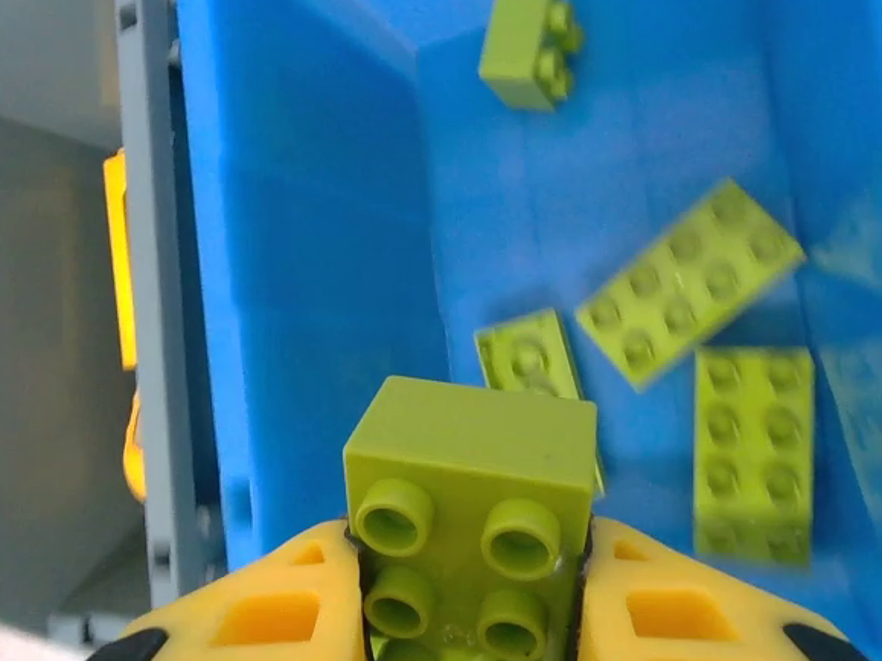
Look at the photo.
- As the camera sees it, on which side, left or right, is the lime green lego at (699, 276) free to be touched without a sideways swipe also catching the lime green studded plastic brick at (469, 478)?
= right
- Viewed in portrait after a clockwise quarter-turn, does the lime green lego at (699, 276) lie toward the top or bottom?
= bottom
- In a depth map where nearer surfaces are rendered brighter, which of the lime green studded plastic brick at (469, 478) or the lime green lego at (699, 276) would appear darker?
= the lime green lego
